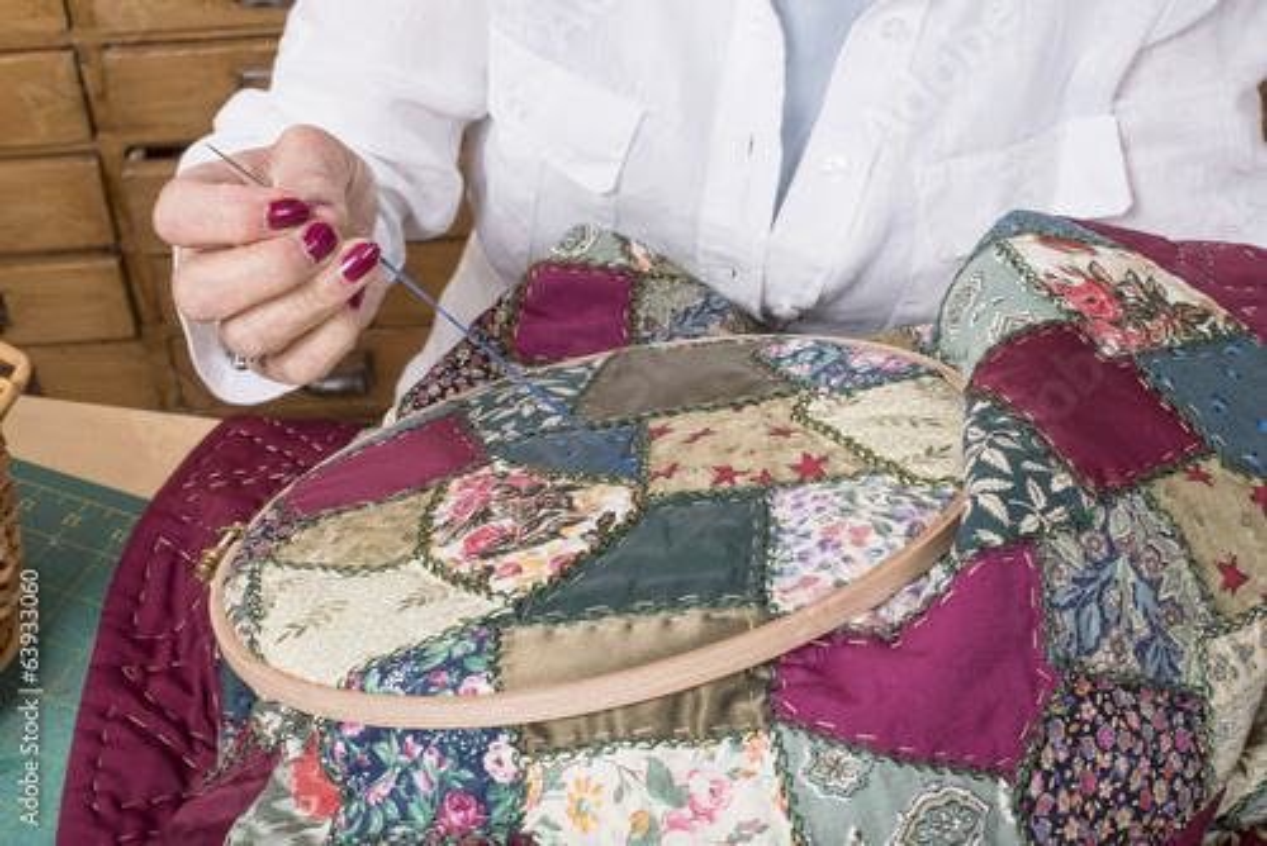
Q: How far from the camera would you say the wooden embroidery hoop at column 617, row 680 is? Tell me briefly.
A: 70.0 cm.
